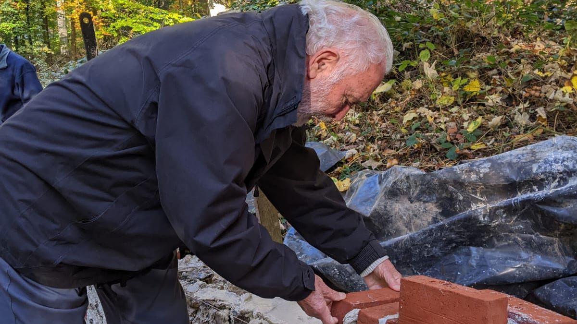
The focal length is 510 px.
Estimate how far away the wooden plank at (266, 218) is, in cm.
343.8
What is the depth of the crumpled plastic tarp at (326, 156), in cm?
482.4
